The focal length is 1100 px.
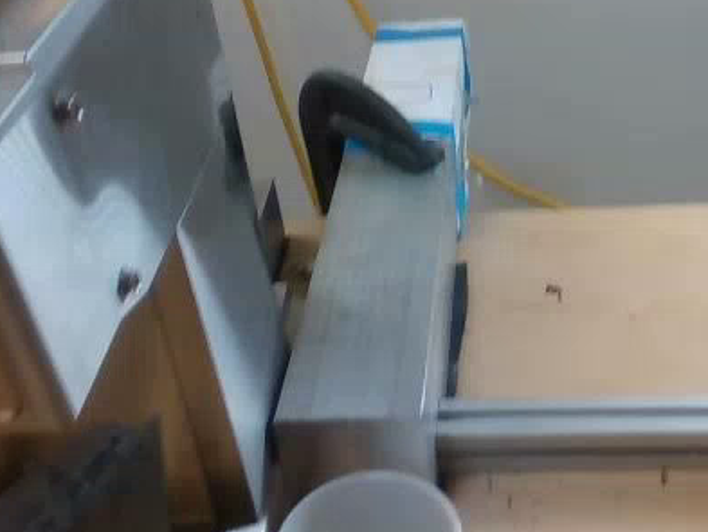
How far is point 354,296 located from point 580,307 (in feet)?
0.568

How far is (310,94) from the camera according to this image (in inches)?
31.22

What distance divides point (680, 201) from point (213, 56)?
0.867 m

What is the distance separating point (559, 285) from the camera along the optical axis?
74.1cm

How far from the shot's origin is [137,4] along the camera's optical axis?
41.7 centimetres

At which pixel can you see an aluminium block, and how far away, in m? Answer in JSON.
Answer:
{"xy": [372, 296], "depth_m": 0.630}

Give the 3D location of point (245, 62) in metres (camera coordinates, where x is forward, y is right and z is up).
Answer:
(1.238, -0.120, 0.228)

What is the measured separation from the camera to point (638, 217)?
0.794 meters

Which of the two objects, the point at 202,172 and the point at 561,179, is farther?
the point at 561,179

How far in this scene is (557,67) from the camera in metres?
1.187

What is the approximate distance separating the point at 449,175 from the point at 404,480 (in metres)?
0.293

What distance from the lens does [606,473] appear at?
0.603 m

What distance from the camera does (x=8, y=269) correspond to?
32.1 centimetres

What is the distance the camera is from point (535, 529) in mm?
580

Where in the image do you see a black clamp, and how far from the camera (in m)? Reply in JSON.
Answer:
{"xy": [364, 116], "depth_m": 0.756}

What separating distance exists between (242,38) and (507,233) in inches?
21.03

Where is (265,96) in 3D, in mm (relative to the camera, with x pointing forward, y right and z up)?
(1259, -100, 193)

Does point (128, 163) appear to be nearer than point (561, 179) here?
Yes

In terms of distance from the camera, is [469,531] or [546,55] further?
[546,55]

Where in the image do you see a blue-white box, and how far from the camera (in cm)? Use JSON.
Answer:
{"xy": [426, 80], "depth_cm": 84.0}
